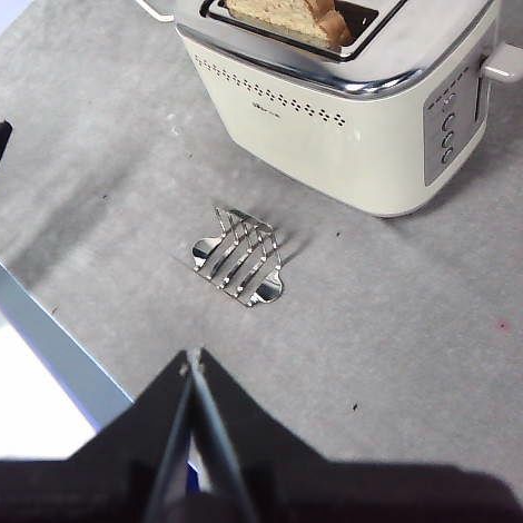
How far forward is the toaster, measured from the fingertips along where the gripper points?
(a) 25.9 centimeters
(b) 44.3 centimeters
(a) 25.9 centimeters

So is the toaster left of the fingers, or right of them?
(a) right
(b) left
(a) right

What offset, measured in the gripper's frame, separates the fingertips from the bread?
(a) right 8.2 centimeters, up 10.3 centimeters and forward 28.5 centimeters
(b) right 8.2 centimeters, down 10.3 centimeters and forward 28.5 centimeters
(c) left 8.2 centimeters, up 10.3 centimeters and forward 28.5 centimeters
(d) left 8.2 centimeters, down 10.3 centimeters and forward 28.5 centimeters
(a) right 8.2 centimeters, up 10.3 centimeters and forward 28.5 centimeters

Operator question: is the grey lever knob near (510, 63) on the right of the gripper?
(a) No
(b) Yes
(b) Yes

